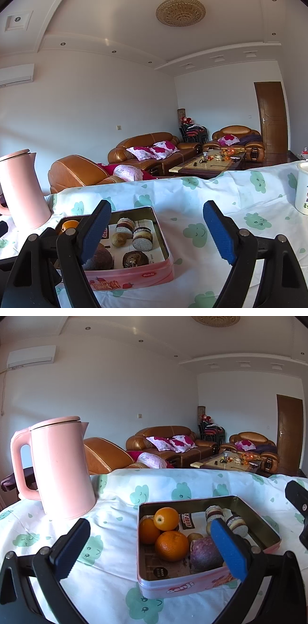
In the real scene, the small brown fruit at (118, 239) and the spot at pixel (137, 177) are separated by 119cm, point to point.
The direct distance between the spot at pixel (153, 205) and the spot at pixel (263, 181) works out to 28cm.
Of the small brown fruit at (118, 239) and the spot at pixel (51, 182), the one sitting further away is the spot at pixel (51, 182).
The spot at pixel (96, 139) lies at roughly 257cm from the camera.
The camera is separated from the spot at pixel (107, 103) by 274cm.
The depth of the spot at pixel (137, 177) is 140cm.
